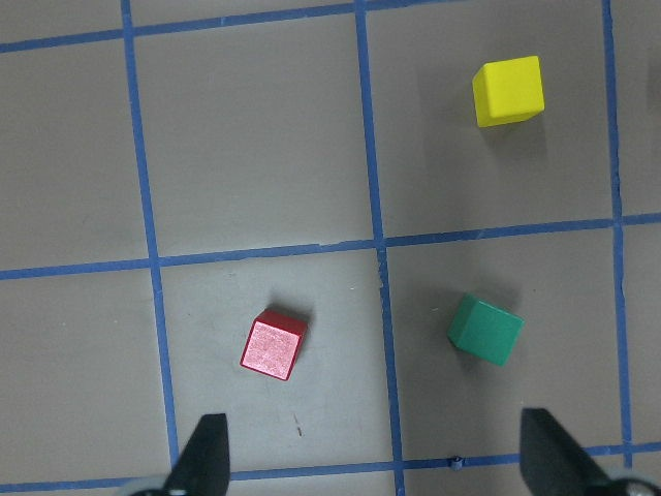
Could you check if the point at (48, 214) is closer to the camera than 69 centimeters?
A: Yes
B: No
A

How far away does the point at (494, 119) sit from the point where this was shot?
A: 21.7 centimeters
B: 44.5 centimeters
B

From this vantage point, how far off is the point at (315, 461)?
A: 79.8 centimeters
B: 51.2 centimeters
B

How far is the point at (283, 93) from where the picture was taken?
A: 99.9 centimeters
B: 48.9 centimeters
B

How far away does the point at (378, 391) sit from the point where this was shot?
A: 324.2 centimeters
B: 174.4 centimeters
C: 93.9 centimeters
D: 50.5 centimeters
D

